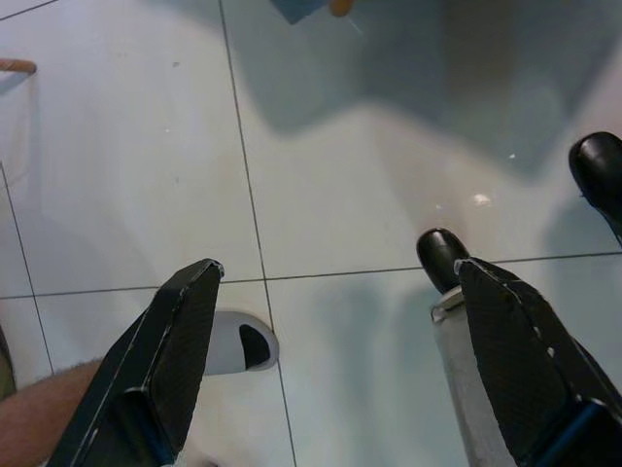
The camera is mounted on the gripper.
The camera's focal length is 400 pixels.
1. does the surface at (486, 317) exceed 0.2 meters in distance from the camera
No
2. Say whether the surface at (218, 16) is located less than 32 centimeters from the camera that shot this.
No
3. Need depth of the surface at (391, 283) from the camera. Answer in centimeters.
67.5 centimeters
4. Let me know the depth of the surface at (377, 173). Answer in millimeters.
654 millimeters
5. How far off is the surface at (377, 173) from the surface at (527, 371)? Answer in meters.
0.593 meters
